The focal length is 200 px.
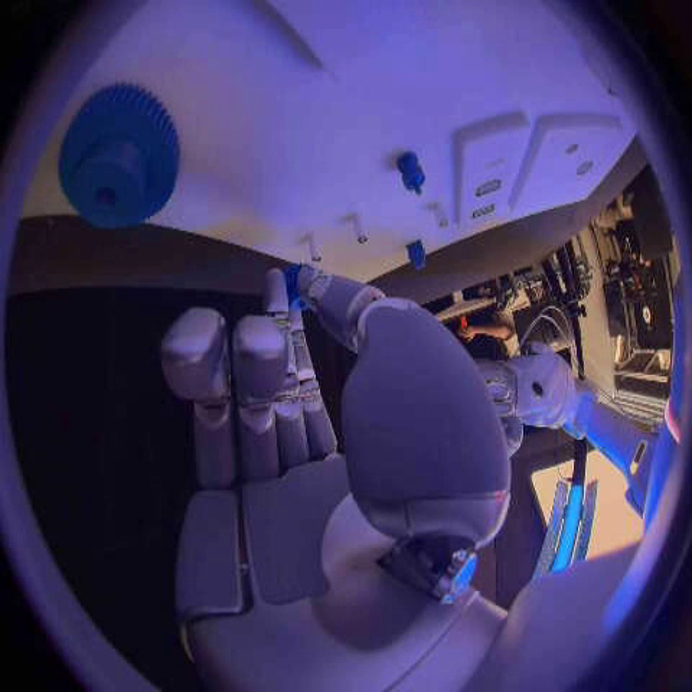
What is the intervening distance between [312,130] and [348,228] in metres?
0.090

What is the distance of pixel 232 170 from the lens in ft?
0.250

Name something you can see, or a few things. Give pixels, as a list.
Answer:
- blue gear [120,153]

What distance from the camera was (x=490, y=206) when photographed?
135mm

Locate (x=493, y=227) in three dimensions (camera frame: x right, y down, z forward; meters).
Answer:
(0.202, -0.126, 0.190)

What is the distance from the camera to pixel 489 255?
29.7cm

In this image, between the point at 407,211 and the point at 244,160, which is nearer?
the point at 244,160

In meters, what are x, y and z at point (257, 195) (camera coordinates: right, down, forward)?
(-0.051, -0.073, 0.098)

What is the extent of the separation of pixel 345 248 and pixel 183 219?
145mm

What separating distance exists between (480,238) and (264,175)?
0.931ft

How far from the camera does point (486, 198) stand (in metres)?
0.123

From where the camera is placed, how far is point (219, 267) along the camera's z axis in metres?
0.159

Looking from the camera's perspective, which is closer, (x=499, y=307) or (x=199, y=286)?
(x=199, y=286)

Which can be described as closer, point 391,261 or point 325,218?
point 325,218

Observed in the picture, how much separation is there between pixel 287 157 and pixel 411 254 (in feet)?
0.552

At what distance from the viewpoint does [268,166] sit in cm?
8.3

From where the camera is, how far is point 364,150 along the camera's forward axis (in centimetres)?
8.8

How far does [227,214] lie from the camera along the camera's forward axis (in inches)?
4.03
